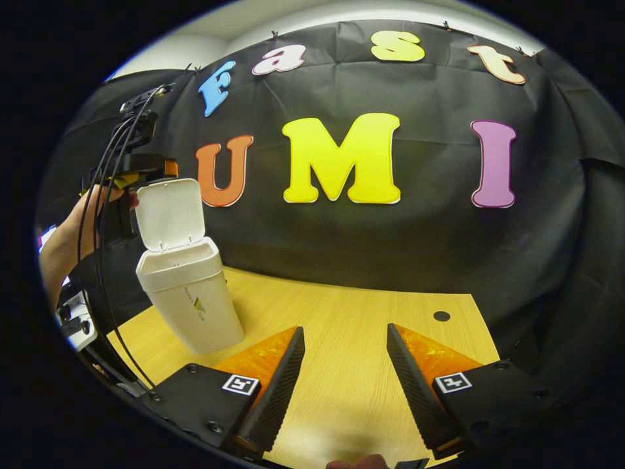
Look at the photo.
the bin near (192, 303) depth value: 0.371 metres
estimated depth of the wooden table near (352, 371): 0.359 metres
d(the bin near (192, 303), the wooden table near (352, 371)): 0.386 metres
